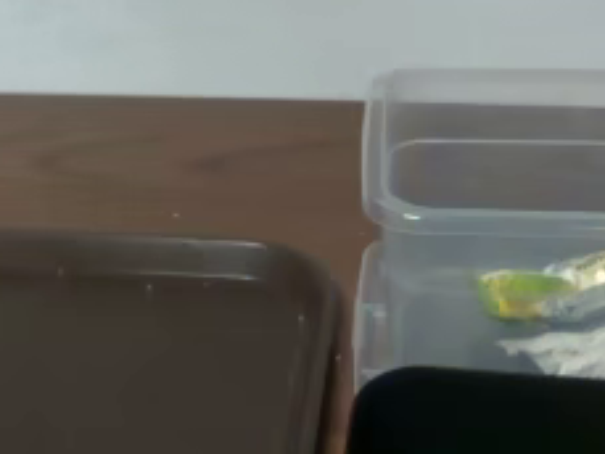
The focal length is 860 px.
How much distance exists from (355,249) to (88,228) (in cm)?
14.9

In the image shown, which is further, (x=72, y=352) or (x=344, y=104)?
(x=344, y=104)

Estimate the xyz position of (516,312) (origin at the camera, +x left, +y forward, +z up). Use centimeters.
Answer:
(-8.7, 34.6, -3.5)

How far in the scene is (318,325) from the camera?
389mm

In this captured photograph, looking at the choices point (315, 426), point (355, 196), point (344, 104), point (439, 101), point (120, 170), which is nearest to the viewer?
point (315, 426)

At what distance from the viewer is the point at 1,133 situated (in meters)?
0.59

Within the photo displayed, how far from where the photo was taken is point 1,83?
2.123ft

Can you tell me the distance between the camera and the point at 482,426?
31.1cm

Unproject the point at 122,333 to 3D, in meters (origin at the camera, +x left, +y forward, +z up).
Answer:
(0.081, 0.391, -0.048)

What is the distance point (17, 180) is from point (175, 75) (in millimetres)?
153

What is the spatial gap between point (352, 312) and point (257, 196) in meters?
0.13

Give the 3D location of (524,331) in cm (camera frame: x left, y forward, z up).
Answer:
(-9.0, 34.5, -4.2)

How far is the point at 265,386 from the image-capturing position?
357mm

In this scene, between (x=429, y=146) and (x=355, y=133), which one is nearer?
(x=429, y=146)

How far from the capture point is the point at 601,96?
36.9cm

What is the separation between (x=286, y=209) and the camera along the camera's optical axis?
487mm

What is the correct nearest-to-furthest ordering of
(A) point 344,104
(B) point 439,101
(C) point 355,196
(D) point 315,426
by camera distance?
(D) point 315,426 < (B) point 439,101 < (C) point 355,196 < (A) point 344,104

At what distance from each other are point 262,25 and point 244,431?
0.34 m

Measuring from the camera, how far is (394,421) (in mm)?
311

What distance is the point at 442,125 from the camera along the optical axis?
14.87 inches

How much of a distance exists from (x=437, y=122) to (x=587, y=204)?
0.270 feet

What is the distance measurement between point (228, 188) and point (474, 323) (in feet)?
0.68

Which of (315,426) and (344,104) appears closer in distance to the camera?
(315,426)
